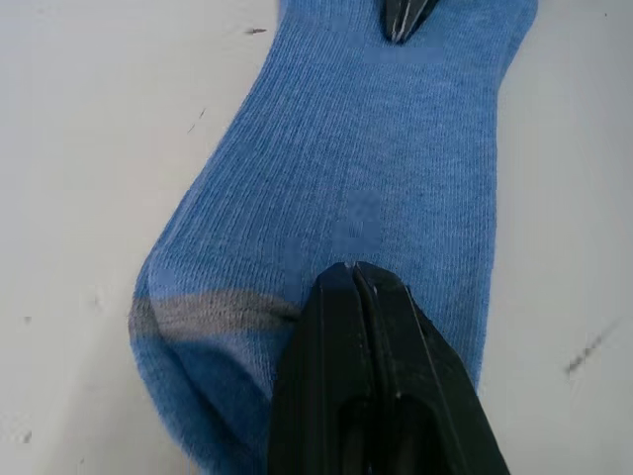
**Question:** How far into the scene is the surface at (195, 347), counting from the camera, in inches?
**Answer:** 3.2 in

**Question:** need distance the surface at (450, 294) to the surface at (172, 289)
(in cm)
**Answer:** 6.6 cm

